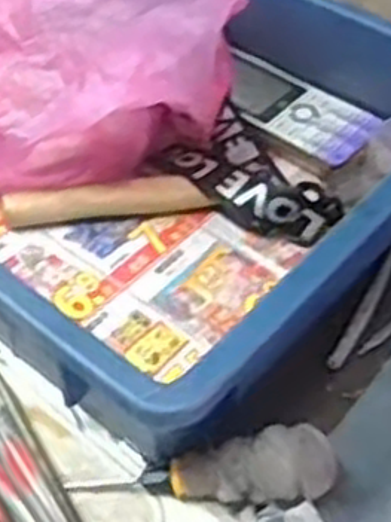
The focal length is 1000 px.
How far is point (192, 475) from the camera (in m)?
0.43
